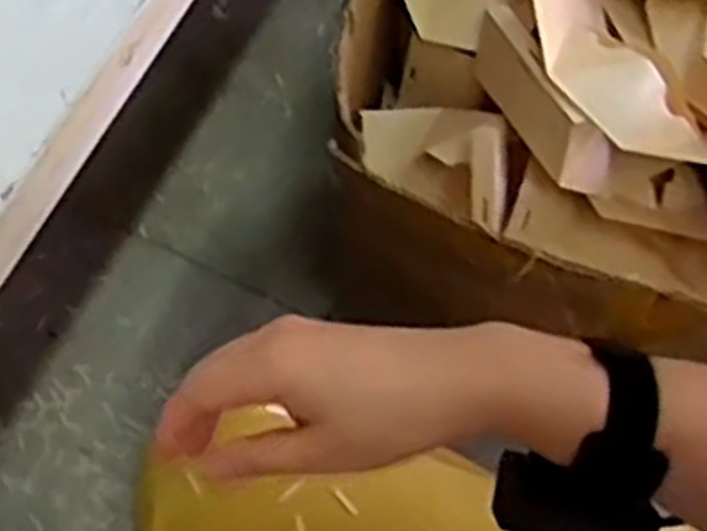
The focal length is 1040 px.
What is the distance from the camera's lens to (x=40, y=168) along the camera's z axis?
1.712 feet

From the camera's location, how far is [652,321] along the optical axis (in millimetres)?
733

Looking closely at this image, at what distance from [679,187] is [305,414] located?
1.675 feet

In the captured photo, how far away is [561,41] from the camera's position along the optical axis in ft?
2.431

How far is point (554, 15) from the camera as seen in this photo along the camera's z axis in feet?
2.442

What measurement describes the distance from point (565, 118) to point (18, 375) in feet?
2.467

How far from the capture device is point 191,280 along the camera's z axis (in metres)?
1.240

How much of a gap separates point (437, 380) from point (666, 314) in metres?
0.319

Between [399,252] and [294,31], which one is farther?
[294,31]

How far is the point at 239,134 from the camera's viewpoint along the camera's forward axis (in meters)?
1.320

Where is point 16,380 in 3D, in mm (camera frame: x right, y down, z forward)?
(-392, 132, 1214)

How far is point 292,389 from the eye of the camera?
0.456 metres

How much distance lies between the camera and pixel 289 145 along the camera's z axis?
131.2cm

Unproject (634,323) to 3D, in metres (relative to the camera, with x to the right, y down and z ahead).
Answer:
(0.191, 0.037, 0.739)

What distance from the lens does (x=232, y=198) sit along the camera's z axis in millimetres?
1287

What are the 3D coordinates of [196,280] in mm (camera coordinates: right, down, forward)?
(-186, 16, 1239)

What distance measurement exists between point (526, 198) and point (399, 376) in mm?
412

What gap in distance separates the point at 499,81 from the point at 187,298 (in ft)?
1.814

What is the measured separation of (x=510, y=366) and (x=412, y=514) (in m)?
0.221
